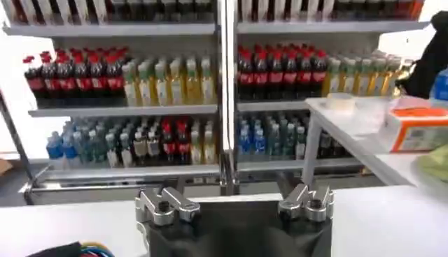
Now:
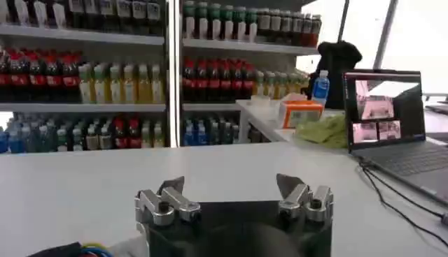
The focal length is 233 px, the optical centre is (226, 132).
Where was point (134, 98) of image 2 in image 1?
[182, 99]
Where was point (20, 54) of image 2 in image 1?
[67, 56]
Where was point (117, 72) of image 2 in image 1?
[163, 69]
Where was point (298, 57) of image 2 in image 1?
[384, 35]
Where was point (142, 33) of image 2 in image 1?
[190, 21]
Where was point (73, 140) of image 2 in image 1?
[121, 145]
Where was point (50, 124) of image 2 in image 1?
[99, 128]
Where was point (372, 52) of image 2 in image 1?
out of view
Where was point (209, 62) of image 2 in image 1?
[269, 51]
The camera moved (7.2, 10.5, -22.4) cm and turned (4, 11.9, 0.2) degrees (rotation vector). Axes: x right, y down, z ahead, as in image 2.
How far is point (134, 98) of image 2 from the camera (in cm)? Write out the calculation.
In image 1: (182, 99)
Lens distortion: small
Without the rotation = (182, 99) rotated by (-4, -11.9, -0.2) degrees = (129, 114)
Shift in y = 114 - 98 = 16 px
Pixels from centre = 114 - 132 = -18 px
Depth = (focal length × move down - pixels from centre × move ahead) / shift = (233 × 10.5 - (-18) × (-22.4)) / 16 = (2446.5 - 403.2) / 16 = 2043.3 / 16 = 127.7 cm
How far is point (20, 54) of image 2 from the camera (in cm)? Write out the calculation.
In image 1: (67, 56)
Lens distortion: small
Without the rotation = (67, 56) rotated by (-4, -11.9, -0.2) degrees = (-12, 62)
Shift in x = -12 - 20 = -32 px
Pixels from centre = -12 - 226 = -238 px
Depth = (focal length × move right - pixels from centre × move ahead) / shift = (233 × 7.2 - (-238) × (-22.4)) / (-32) = (1677.6 - 5331.2) / (-32) = -3653.6 / (-32) = 114.2 cm
